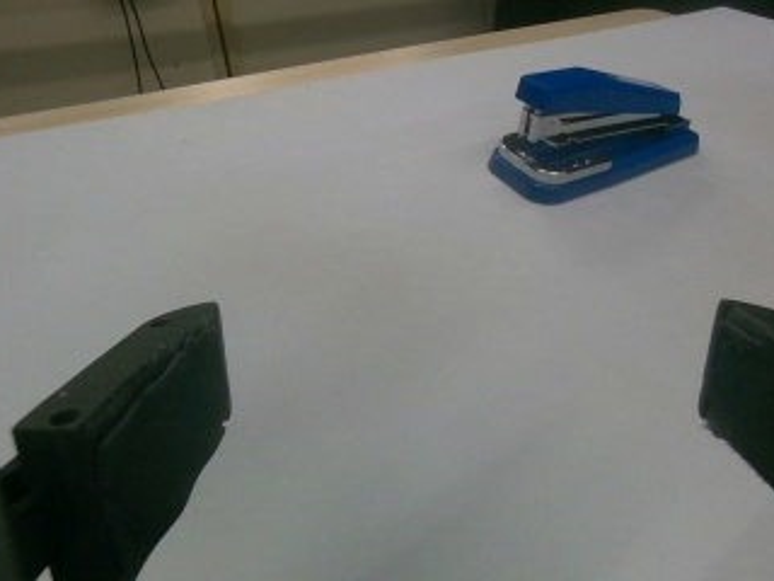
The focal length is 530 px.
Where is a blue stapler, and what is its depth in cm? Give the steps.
Location: (603, 131)
Edges: (491, 157), (675, 92)
Span in pixels = sqrt((675 - 491)^2 + (157 - 92)^2) = 195 px
Real span ≈ 11.7 cm
Distance = focal length * real span / span in pixels = 530 * 11.7 / 195 = 31.8 cm
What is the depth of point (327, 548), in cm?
15.1
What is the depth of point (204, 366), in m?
0.083
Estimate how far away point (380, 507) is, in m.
0.160
